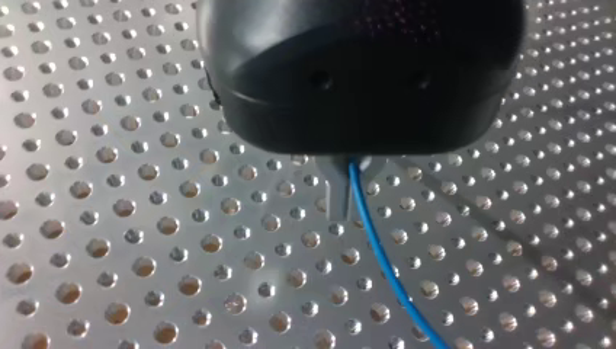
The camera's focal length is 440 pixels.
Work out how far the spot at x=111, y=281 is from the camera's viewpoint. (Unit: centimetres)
about 17.7 cm
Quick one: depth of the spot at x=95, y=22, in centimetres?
about 23.7 cm
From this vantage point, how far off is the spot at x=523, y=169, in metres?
about 0.256 m
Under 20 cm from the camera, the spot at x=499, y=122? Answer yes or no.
no
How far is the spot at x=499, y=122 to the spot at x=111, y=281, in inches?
about 8.9 in
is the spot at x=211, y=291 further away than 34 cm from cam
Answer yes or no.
no
